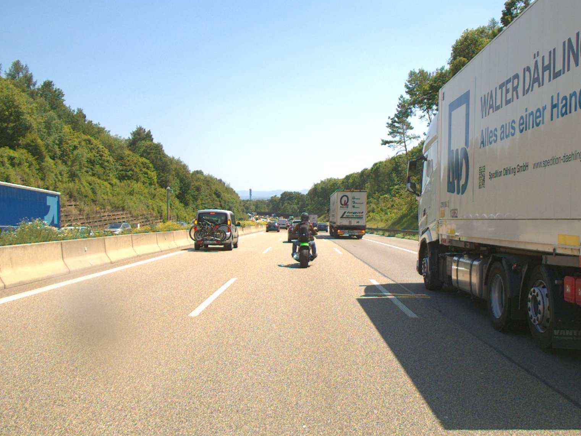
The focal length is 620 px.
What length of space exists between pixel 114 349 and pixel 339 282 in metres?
8.19

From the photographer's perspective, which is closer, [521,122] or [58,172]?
[521,122]

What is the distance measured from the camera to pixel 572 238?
244 inches

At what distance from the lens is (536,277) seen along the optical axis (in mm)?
7359

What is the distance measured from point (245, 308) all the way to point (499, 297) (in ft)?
13.5

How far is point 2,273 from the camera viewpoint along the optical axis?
1297 cm

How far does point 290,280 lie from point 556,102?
9.34 m

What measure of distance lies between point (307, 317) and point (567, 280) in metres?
4.10

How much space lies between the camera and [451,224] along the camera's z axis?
11.2 meters

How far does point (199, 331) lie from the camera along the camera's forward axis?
8324 mm

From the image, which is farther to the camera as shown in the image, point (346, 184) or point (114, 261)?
point (346, 184)

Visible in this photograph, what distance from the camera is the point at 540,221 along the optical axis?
702 centimetres

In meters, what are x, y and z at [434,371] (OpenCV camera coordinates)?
(1.44, 1.47, 6.10)

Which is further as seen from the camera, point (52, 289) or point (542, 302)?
point (52, 289)

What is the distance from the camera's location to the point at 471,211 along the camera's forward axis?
9.91 m

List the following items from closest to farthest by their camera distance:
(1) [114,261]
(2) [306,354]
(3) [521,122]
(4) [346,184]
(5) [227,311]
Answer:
(2) [306,354] < (3) [521,122] < (5) [227,311] < (1) [114,261] < (4) [346,184]

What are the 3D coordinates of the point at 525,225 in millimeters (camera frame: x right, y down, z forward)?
(2899, 85, 7486)

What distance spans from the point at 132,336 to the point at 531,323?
16.3 ft

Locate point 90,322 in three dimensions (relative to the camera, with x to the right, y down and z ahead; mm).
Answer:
(-2869, 1429, 9005)

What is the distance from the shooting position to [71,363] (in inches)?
257

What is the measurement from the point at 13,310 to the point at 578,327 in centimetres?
834

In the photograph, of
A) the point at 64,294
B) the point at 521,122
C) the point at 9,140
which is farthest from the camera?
the point at 9,140

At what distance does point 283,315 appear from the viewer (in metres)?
9.71
